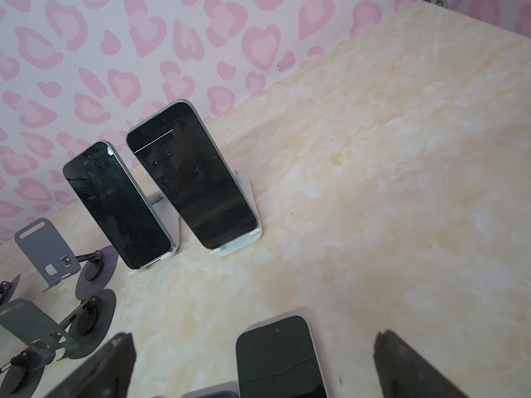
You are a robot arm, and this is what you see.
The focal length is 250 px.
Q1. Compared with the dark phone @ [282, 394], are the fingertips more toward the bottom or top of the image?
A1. top

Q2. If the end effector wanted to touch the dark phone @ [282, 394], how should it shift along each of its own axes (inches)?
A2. right 0.9 inches, down 4.7 inches and forward 1.9 inches

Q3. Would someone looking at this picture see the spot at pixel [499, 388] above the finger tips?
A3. no

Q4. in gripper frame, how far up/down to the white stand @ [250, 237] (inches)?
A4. down 2.9 inches

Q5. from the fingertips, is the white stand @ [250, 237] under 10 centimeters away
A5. no

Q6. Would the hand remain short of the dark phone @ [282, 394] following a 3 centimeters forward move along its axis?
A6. yes

